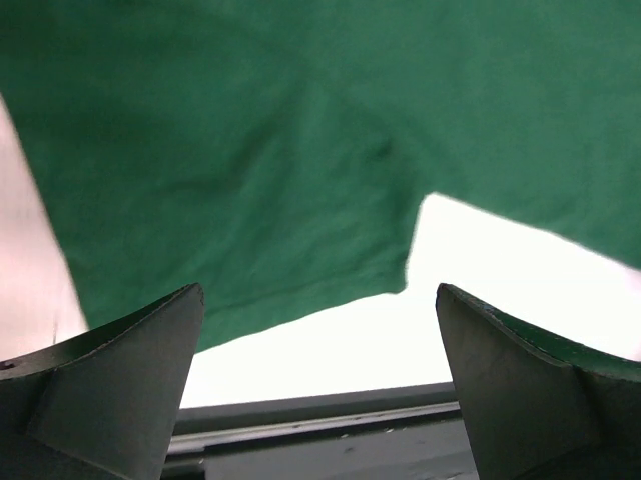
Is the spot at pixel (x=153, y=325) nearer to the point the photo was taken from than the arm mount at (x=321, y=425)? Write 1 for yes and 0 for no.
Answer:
1
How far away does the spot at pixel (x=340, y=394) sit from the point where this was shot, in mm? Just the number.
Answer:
276
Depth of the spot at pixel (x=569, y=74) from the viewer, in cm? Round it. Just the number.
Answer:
26
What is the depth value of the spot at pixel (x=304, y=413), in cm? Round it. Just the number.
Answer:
27
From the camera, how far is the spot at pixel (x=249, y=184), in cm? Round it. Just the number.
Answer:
20
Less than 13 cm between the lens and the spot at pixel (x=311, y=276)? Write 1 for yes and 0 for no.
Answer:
0
